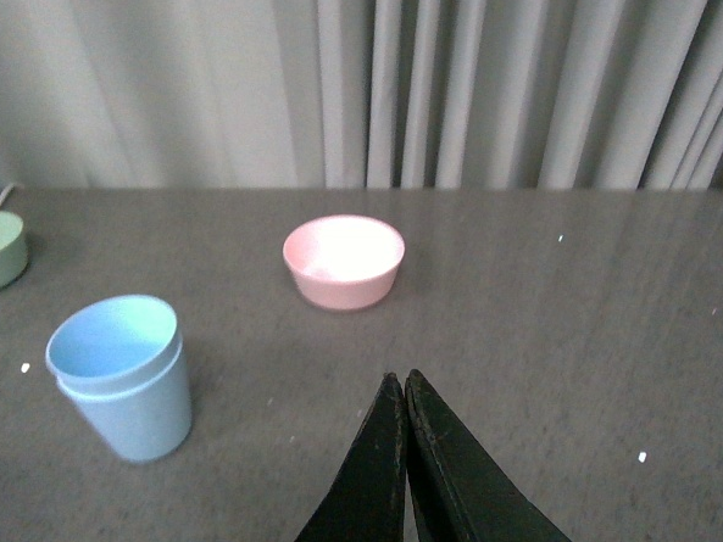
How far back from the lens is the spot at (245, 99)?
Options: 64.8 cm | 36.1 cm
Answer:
64.8 cm
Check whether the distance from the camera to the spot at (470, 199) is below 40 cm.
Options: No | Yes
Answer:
No
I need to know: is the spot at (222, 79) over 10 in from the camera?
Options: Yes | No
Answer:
Yes
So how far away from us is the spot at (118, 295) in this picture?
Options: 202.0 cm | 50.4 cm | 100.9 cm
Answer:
50.4 cm
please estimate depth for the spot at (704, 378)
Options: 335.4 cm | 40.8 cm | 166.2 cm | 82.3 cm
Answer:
40.8 cm
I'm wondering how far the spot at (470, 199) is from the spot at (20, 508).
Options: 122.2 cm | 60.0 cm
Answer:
60.0 cm
